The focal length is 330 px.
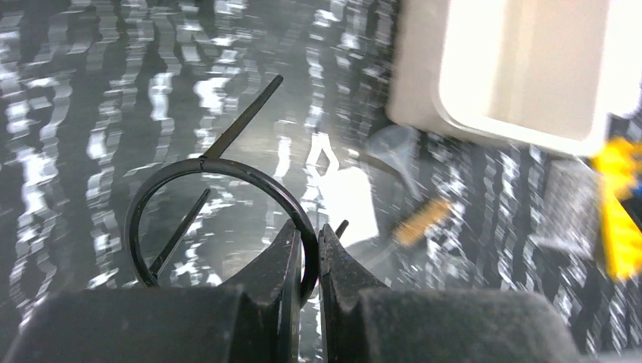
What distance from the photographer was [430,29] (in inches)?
13.25

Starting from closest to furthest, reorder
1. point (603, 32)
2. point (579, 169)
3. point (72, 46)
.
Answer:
1. point (72, 46)
2. point (603, 32)
3. point (579, 169)

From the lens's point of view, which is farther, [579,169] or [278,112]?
[579,169]

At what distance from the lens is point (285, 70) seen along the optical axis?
0.393 meters

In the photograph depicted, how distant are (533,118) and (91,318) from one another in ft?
1.627

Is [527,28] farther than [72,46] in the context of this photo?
Yes

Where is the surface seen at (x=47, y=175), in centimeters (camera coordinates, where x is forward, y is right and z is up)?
(32.5, -26.9, 0.9)

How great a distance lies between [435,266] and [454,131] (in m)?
0.197

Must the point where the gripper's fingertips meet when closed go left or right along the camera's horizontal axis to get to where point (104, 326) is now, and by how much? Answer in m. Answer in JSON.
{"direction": "left", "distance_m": 0.018}

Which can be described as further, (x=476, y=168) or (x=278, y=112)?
(x=476, y=168)

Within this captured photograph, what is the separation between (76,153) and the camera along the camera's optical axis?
331 mm

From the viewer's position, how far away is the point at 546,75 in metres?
0.399

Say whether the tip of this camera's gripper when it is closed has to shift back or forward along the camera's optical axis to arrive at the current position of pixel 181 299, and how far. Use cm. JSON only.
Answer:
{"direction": "back", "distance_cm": 11.7}

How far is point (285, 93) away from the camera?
1.292 feet

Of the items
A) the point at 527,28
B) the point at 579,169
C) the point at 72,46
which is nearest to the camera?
the point at 72,46

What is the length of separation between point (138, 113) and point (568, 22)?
49.8cm

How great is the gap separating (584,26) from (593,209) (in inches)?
13.59

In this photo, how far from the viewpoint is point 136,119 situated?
1.138 ft

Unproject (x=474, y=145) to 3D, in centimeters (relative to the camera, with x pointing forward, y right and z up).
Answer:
(48.2, 23.5, 5.8)

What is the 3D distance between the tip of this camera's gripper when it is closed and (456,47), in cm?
24.1

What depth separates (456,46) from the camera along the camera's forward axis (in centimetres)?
29.4

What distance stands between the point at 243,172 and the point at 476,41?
0.478 meters

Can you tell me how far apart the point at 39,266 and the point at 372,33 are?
18.13 inches

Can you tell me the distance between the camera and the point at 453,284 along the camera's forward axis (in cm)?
47.9

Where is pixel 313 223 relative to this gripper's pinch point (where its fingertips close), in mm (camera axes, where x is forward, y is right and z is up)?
(261, 1, -31)

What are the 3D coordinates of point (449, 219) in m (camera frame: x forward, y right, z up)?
(0.472, 0.194, -0.051)

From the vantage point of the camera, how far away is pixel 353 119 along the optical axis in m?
0.422
